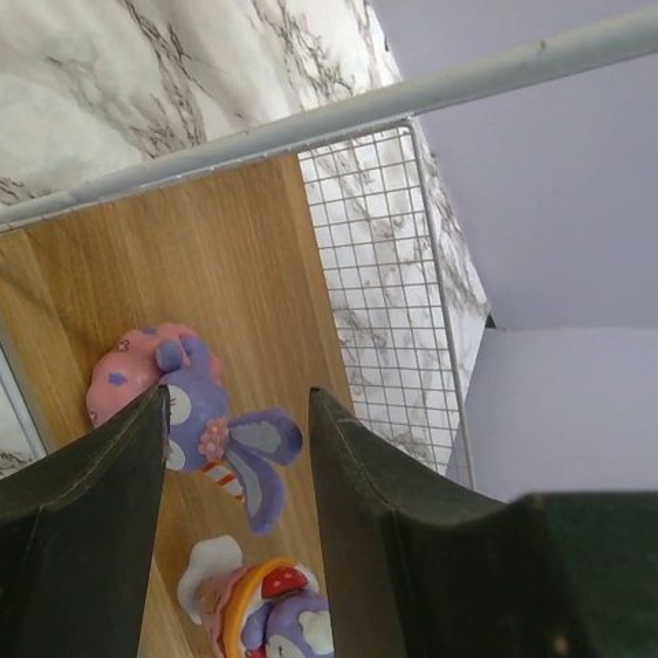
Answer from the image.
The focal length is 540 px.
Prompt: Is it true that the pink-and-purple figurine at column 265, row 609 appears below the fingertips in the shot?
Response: Yes.

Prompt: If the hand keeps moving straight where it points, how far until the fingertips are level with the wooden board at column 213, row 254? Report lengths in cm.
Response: Estimated 11.0 centimeters.

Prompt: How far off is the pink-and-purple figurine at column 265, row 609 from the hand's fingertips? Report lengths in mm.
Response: approx 105 millimeters

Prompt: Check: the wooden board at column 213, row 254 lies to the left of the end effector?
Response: yes

